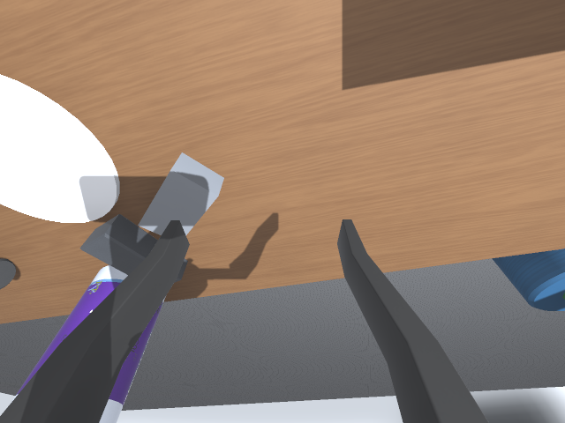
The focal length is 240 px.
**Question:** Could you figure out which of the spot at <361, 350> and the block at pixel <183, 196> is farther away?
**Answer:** the spot at <361, 350>

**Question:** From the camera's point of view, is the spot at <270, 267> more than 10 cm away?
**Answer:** yes

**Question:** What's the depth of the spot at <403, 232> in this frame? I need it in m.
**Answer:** 0.188 m

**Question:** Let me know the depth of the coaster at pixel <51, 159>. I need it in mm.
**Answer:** 139 mm

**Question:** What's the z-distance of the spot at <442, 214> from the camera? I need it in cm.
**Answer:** 17.5 cm

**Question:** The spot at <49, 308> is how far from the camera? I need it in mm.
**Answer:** 272 mm

